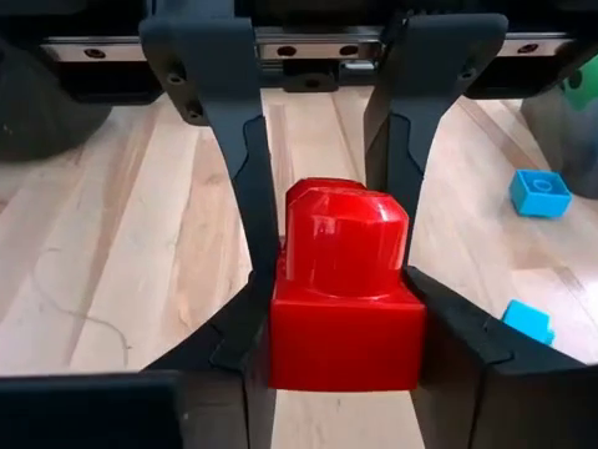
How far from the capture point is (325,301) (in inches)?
3.41

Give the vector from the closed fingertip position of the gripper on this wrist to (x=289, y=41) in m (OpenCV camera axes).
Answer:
(-0.015, -0.071, 0.009)

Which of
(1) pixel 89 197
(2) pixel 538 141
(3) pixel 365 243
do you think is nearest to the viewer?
(3) pixel 365 243

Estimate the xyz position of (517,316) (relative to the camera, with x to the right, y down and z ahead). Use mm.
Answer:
(111, 46, 203)

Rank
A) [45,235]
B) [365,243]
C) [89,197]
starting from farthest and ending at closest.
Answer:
[89,197]
[45,235]
[365,243]

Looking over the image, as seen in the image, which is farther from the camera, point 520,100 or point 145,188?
point 520,100

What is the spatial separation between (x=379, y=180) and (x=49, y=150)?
333mm

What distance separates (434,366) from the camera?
0.08 meters

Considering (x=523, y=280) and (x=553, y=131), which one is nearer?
(x=523, y=280)

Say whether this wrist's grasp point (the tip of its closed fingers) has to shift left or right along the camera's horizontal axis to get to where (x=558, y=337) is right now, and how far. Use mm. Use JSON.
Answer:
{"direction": "right", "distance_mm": 139}

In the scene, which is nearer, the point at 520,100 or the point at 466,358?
the point at 466,358

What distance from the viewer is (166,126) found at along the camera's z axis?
1.333 feet

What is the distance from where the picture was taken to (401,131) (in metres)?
0.12

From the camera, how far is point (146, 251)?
277 millimetres

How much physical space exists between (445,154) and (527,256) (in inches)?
5.28

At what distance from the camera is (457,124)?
1.380ft

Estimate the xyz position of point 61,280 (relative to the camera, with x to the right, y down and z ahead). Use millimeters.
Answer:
(-150, 35, 257)

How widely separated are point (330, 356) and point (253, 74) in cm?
7.0

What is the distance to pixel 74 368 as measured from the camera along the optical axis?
0.700 ft

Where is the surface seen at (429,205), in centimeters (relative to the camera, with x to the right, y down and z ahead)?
(10.3, -1.5, 31.9)

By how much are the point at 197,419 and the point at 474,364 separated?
0.04 m

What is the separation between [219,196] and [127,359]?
0.14m

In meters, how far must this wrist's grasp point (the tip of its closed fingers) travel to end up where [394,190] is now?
0.03

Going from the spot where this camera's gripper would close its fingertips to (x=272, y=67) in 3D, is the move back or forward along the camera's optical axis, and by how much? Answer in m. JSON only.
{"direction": "forward", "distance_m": 0.020}

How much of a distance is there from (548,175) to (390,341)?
0.964ft

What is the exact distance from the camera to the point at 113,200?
0.32m

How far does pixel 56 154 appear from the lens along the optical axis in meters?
0.36
